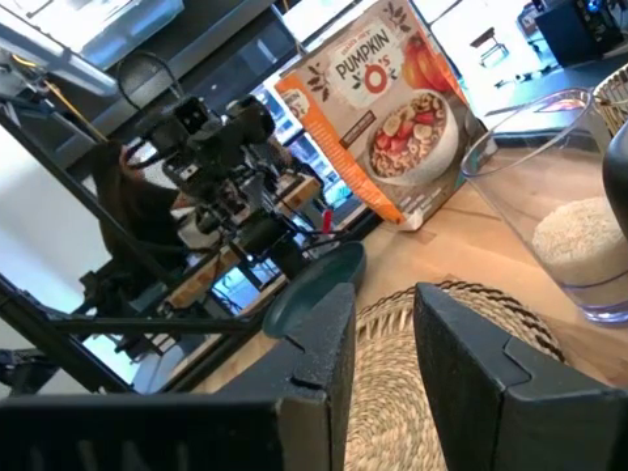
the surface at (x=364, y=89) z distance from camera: 1.8 feet
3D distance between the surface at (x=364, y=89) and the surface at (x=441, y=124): 0.4 feet
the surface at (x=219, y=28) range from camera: 11.4 feet
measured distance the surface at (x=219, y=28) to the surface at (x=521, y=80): 9.0 feet
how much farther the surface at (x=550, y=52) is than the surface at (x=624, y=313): 10.4 feet
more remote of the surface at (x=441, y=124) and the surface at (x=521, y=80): the surface at (x=521, y=80)
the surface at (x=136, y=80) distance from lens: 10.5 feet
